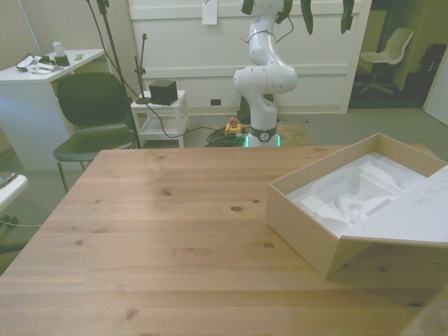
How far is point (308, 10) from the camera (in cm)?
65.7
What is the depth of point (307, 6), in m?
0.656
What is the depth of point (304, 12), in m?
0.674
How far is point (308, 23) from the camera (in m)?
0.667
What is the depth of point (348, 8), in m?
0.666
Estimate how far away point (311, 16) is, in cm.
66.1
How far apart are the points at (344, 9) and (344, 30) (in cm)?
4.9
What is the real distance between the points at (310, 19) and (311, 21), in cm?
0.5
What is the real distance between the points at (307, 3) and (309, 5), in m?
0.006
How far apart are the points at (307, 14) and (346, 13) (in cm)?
9.9
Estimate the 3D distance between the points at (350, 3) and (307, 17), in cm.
10.9
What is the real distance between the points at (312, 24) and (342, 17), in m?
0.085
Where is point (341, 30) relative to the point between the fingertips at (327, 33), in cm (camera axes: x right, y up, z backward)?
3.8, 1.1, -0.4
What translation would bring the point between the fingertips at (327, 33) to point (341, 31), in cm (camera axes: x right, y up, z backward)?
3.8, 1.1, -0.7
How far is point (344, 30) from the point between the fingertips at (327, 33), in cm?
4.0
